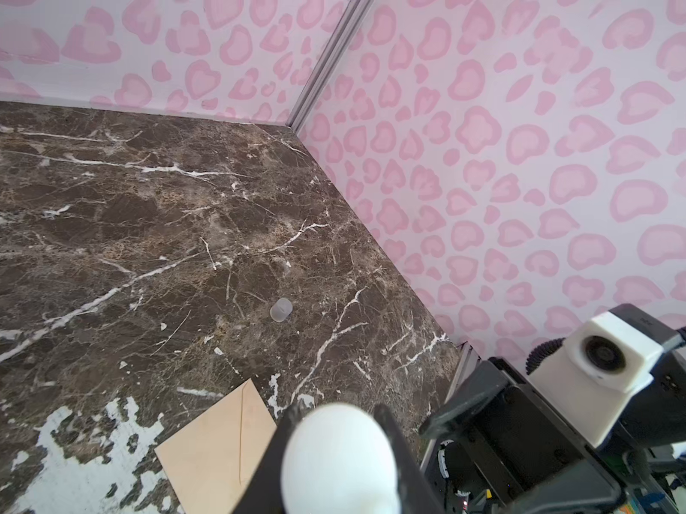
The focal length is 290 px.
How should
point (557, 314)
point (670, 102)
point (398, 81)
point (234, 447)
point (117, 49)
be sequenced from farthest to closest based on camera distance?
point (398, 81), point (557, 314), point (670, 102), point (117, 49), point (234, 447)

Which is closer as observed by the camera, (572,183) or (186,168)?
(186,168)

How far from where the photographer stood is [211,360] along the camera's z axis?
13.44 inches

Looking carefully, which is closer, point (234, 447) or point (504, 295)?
point (234, 447)

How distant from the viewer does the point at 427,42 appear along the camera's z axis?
24.40 inches

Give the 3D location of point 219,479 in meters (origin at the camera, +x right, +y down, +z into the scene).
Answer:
(-0.124, 0.209, 0.285)

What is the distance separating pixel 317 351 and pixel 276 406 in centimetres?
10.2

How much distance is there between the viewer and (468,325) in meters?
0.729

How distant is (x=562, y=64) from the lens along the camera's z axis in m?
0.522

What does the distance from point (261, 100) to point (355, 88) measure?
0.235m

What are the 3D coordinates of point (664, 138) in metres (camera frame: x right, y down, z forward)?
(0.522, -0.180, 0.483)

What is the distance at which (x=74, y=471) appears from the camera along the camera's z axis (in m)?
0.231

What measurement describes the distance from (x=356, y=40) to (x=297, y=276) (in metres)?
0.564

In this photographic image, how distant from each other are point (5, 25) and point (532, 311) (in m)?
0.959

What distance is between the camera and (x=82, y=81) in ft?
1.402

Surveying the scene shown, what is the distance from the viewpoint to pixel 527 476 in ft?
0.659

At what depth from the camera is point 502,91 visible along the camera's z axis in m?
0.576

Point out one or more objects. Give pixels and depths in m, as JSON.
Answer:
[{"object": "small translucent cap", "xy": [281, 309], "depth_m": 0.417}]
